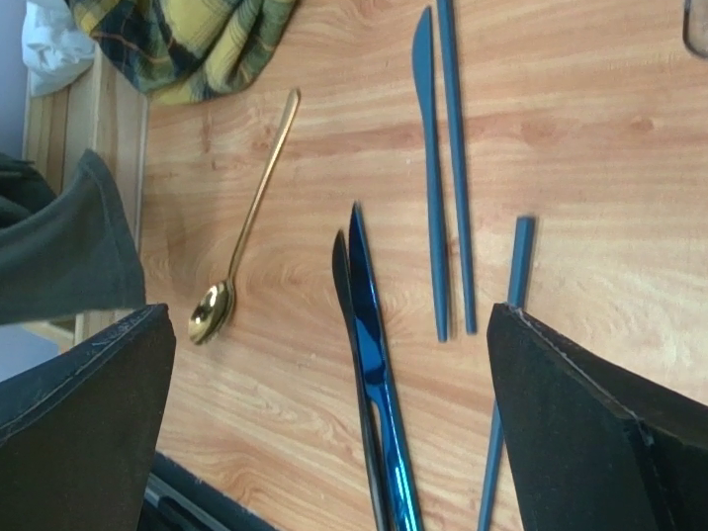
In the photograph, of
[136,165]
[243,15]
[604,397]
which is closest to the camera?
[604,397]

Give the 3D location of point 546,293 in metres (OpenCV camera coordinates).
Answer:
(0.090, 0.013, 0.304)

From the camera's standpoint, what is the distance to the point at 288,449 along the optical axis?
0.441 metres

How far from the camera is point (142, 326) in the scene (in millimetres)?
128

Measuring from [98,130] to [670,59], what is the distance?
501 millimetres

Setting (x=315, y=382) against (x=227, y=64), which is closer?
(x=315, y=382)

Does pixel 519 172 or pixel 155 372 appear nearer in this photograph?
pixel 155 372

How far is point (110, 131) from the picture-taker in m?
0.602

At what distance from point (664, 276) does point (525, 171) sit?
8.3 cm

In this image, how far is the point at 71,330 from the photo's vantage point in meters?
0.623

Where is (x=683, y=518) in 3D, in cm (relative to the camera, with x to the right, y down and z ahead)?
(3.4, 2.6, 6.8)

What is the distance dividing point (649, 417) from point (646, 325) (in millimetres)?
205

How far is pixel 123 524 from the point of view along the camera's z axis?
11.5cm

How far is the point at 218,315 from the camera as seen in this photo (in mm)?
495

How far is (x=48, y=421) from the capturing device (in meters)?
0.086

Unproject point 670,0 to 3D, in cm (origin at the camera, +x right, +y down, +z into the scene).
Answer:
(13.2, -11.1, 26.6)

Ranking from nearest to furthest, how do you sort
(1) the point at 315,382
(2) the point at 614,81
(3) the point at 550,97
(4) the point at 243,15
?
(2) the point at 614,81
(3) the point at 550,97
(1) the point at 315,382
(4) the point at 243,15

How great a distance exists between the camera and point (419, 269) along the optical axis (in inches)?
14.21

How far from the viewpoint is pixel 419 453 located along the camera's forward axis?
0.355 m

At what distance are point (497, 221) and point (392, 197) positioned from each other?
7.6 centimetres

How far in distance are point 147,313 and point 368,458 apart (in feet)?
0.871

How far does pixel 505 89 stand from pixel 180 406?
386 millimetres
